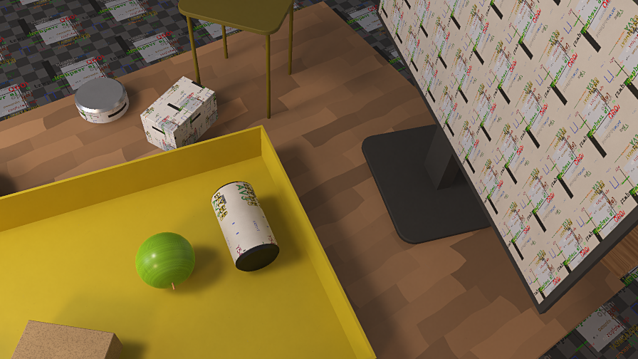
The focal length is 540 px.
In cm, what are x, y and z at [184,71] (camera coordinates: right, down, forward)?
(-25.6, -20.5, 102.5)

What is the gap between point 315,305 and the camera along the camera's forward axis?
0.765 metres

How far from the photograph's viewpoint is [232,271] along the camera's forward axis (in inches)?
30.97

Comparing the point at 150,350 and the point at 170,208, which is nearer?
the point at 150,350

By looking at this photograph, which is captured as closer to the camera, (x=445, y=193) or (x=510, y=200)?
(x=510, y=200)

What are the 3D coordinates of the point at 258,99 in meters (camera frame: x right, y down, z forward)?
(-0.111, -0.148, 0.996)

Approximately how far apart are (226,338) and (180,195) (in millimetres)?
248

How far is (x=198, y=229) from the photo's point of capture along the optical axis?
824mm

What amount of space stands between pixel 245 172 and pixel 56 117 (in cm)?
34.9

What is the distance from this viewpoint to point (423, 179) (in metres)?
0.900

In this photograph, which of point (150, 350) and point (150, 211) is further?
point (150, 211)

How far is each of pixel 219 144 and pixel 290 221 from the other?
16.5cm

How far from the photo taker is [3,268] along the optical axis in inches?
30.14

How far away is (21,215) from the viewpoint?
31.10 inches

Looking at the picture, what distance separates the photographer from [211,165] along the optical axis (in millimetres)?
882

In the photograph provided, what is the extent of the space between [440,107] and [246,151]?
0.319m

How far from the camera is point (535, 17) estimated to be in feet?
1.821
